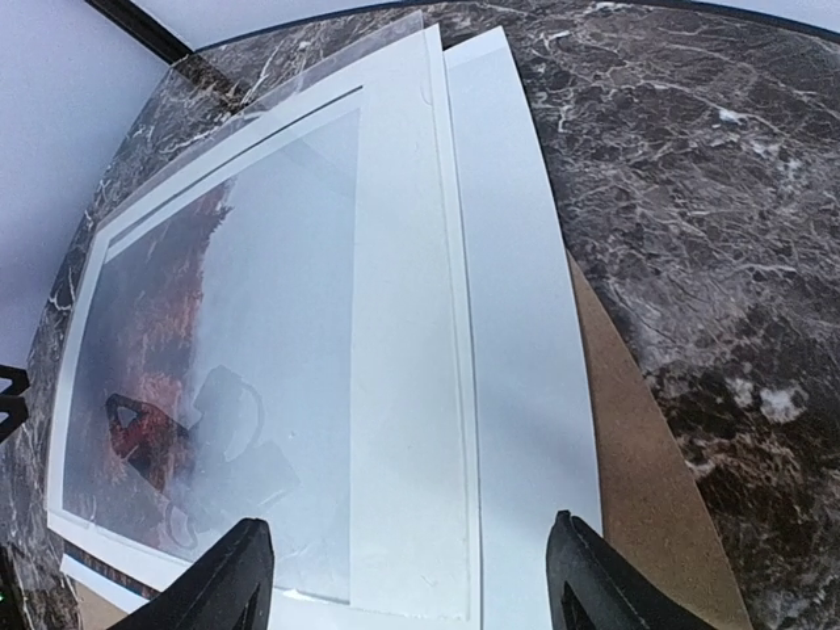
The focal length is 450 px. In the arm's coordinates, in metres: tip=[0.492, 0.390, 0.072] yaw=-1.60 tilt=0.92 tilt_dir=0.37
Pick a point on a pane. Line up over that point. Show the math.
Pane: at (211, 403)
Spot straight below the gripper: (477, 526)
Offset right in the picture ≈ -0.139 m
Offset up in the picture ≈ 0.051 m
Picture right, in the arm's axes = (cos(yaw), sin(yaw)) = (cos(-1.60), sin(-1.60)) = (-0.029, -1.000)
Picture up, in the arm's axes = (-sin(yaw), cos(yaw)) = (1.000, -0.029)
Move = offset right * picture right + offset up * picture up = -0.139 * (-0.029, -1.000) + 0.051 * (1.000, -0.029) = (0.055, 0.138) m
Target = tip + move = (0.492, 0.390) + (0.055, 0.138) = (0.547, 0.528) m
Length of the move = sqrt(0.055^2 + 0.138^2) = 0.149 m
Lined up already (within 0.02 m)? 0.149 >= 0.02, so no
